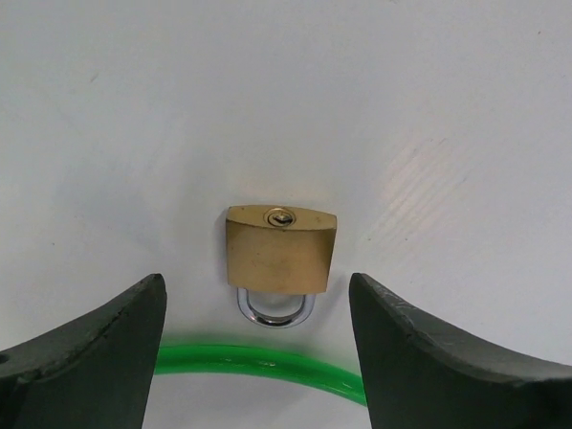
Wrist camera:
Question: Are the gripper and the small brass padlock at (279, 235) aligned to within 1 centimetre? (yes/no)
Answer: No.

